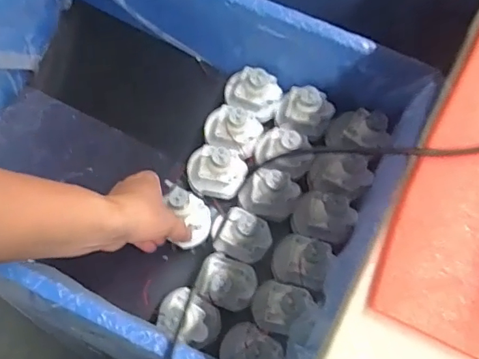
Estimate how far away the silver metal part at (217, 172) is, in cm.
63.0
